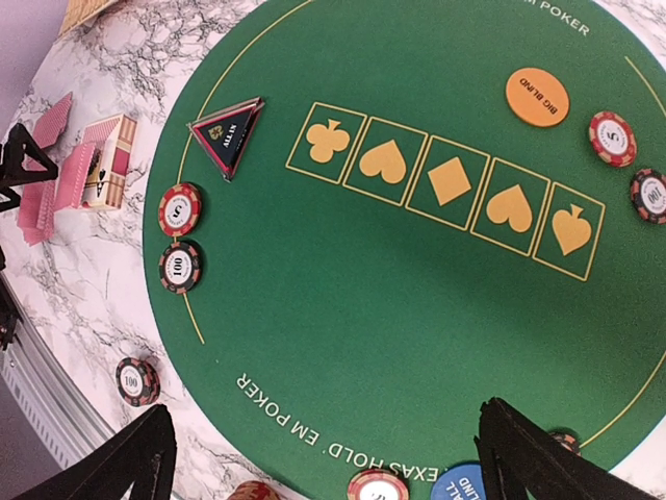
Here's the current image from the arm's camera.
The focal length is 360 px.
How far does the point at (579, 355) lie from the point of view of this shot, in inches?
Roughly 7 in
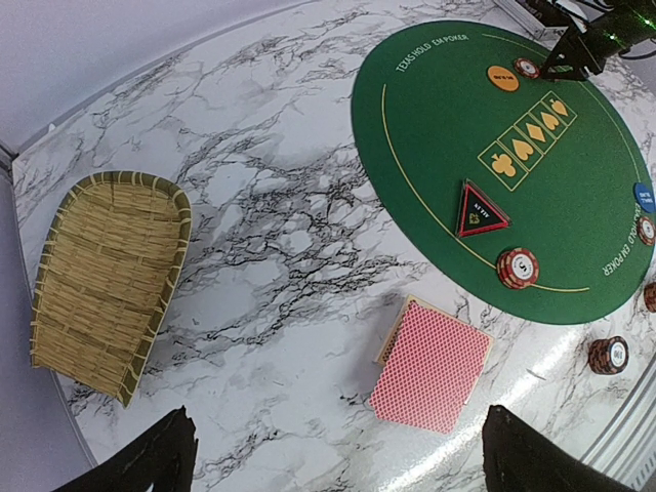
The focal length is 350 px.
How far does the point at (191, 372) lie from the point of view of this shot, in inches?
Roughly 11 in
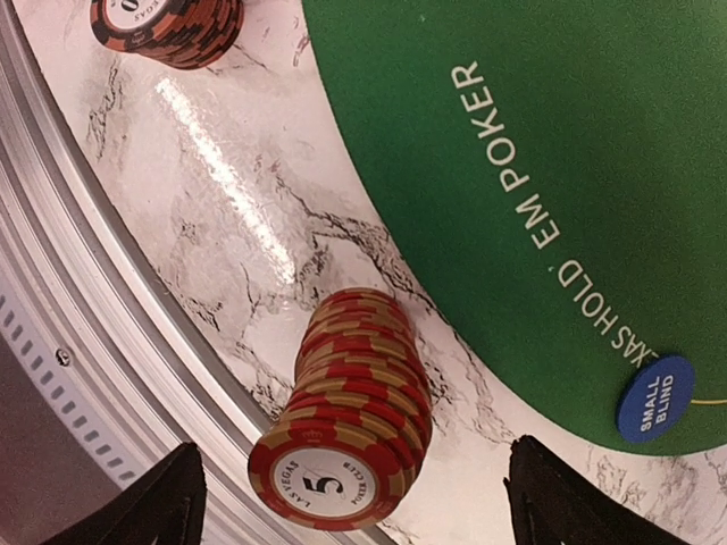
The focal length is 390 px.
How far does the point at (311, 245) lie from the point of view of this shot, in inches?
Roughly 6 in
